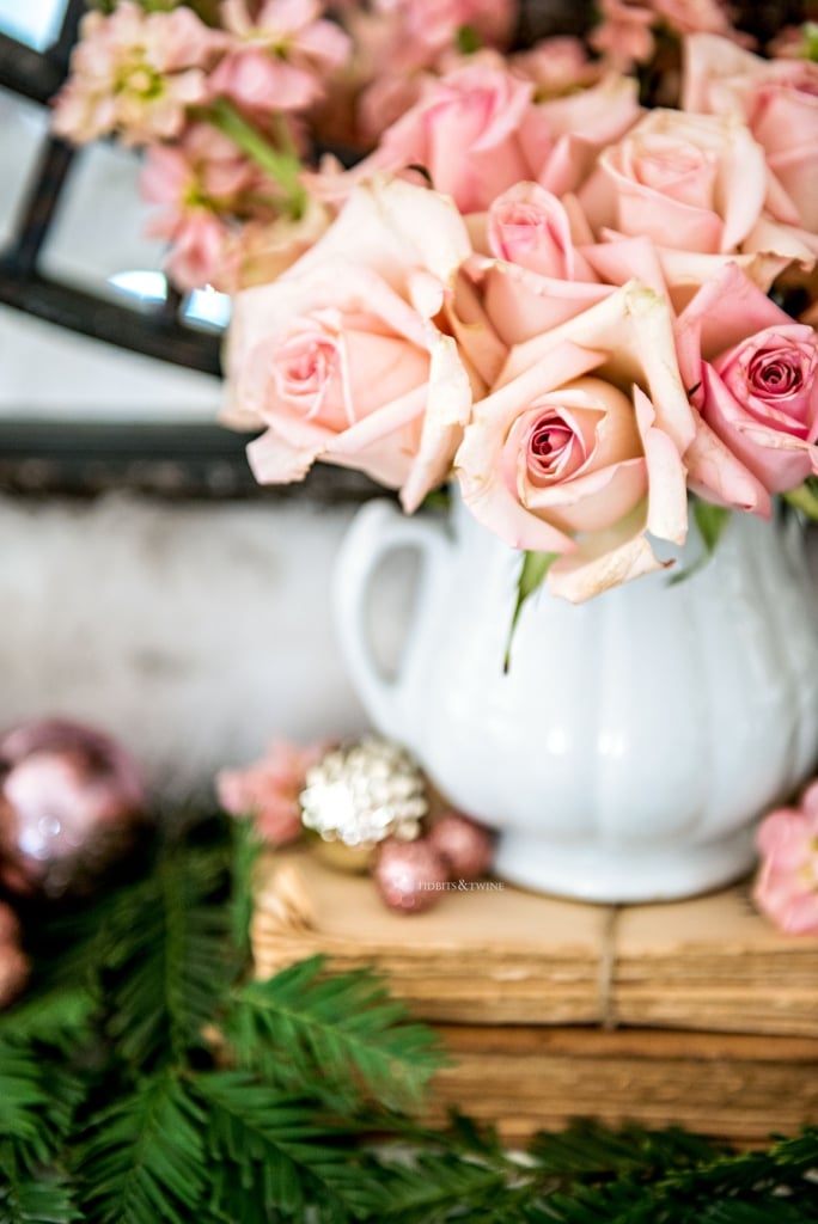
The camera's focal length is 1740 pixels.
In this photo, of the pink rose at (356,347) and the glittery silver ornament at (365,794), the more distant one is the glittery silver ornament.
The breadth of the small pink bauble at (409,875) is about 0.026 m.
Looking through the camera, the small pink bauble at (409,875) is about 0.563 m away.
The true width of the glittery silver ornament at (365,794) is 0.043 m.
